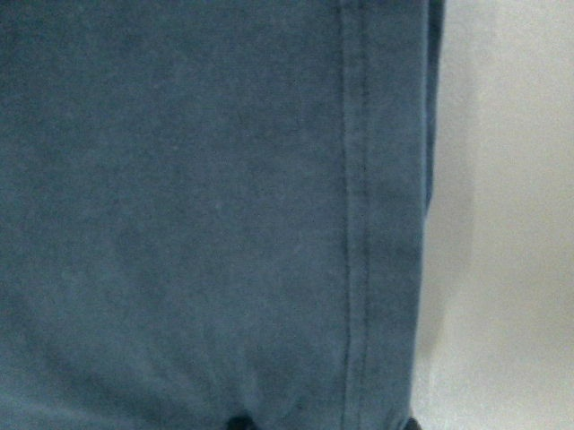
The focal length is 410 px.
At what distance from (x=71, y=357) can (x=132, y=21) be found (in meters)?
0.105

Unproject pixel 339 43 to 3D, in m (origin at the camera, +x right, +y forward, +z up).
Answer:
(0.014, 0.115, 0.047)

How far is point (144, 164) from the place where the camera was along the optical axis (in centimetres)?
12.5

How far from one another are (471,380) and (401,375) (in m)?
0.028

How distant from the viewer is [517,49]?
125mm

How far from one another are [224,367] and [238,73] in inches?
3.70

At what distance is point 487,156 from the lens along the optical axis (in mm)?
130

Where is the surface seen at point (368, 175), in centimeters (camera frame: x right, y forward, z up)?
(2.4, 12.2, 1.1)

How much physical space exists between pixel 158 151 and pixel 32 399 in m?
0.093

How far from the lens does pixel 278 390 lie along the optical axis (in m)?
0.143

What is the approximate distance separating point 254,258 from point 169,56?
0.211 ft

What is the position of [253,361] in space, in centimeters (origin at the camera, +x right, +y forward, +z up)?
(-1.2, 13.8, -4.9)

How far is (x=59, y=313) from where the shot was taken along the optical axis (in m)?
0.130

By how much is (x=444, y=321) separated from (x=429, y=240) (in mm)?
29

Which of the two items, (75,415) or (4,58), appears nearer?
(4,58)

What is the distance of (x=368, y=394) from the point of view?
140 mm

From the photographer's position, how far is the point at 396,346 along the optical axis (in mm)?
135

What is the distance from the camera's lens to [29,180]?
123mm

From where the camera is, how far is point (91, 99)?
12.0cm

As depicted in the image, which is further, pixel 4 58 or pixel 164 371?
pixel 164 371
